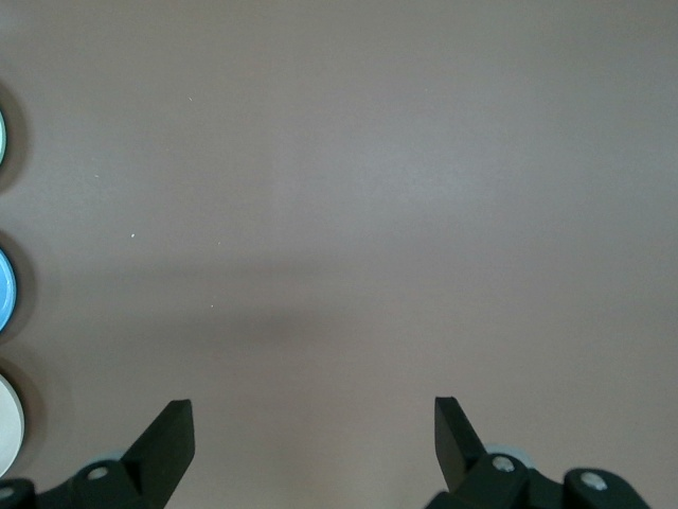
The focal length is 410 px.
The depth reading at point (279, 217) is 24.1in.
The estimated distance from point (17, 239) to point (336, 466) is 23.9in.
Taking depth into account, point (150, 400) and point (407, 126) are 22.8in apart.
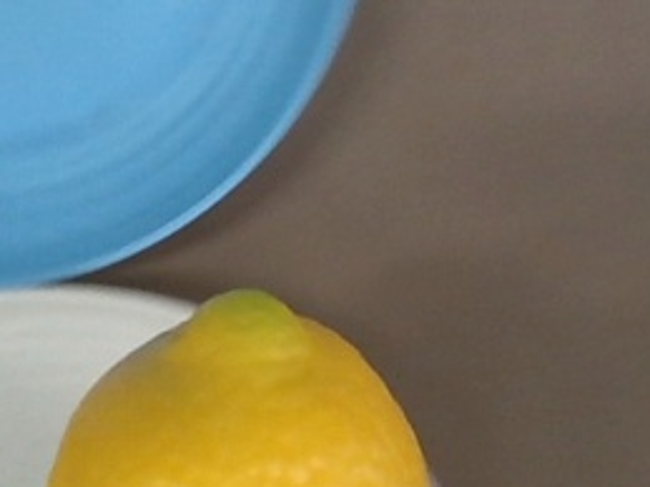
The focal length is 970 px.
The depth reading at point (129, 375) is 6.0in.
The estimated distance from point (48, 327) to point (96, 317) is 0.5in.
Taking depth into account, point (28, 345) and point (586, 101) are 6.4in apart.
